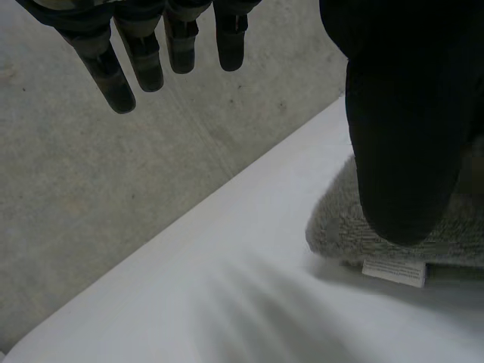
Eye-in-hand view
Question: Let me know the length of the white label near (x=393, y=271). Roughly is fine. Tell me briefly.
Answer: close to 2 inches

Question: Is the white label near (x=393, y=271)'s width under 1.3 inches? Write 1 for yes and 0 for no.
Answer: 1

